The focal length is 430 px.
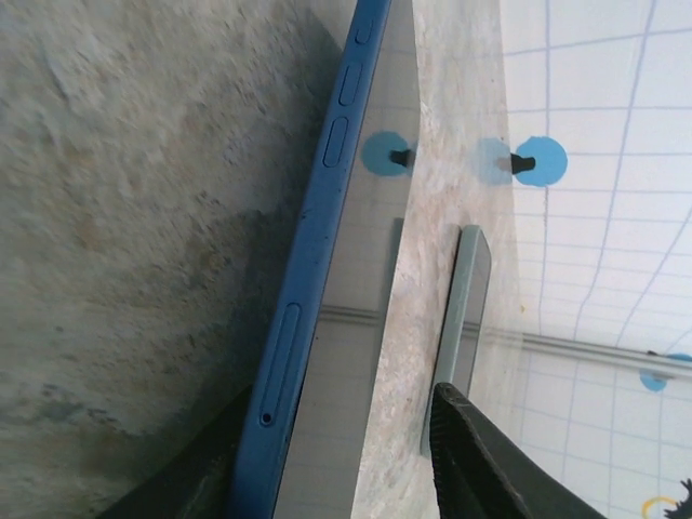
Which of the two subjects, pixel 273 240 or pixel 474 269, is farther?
pixel 474 269

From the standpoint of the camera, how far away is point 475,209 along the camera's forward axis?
0.320 meters

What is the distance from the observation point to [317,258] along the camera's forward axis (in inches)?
2.94

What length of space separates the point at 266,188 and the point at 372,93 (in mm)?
32

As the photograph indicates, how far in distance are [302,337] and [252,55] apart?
61mm

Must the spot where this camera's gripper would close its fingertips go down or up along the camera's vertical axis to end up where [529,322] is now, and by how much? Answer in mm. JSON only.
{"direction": "down", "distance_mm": 103}

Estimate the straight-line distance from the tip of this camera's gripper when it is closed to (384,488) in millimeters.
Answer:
123

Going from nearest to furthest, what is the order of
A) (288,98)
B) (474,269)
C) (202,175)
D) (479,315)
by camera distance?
(202,175)
(288,98)
(474,269)
(479,315)

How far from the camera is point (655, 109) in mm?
386

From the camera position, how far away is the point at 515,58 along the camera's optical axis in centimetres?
37.9

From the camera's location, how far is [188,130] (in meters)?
0.076

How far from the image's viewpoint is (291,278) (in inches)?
2.92

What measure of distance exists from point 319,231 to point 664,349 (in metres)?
1.045

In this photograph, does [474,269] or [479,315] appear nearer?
[474,269]

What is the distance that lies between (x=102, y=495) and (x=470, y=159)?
27.4cm

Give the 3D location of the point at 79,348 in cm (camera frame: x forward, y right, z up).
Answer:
(6.3, -4.0, -1.3)

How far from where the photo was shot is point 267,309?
10.3cm

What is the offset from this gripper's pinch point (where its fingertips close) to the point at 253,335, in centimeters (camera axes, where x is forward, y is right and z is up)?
(0.4, -2.3, 1.6)

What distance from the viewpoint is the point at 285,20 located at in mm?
98

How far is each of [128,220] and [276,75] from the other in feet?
0.165

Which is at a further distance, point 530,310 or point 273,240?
point 530,310

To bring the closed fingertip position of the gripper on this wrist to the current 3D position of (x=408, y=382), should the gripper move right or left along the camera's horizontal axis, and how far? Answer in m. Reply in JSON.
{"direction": "right", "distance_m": 0.030}

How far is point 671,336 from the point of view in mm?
797

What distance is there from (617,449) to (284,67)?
1054 mm

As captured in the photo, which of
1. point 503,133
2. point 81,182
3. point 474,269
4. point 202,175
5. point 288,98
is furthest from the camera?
point 503,133

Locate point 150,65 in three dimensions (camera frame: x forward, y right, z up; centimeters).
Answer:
(6.8, -3.2, 3.2)

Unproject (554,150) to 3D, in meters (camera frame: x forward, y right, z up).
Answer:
(0.467, 0.232, 0.123)
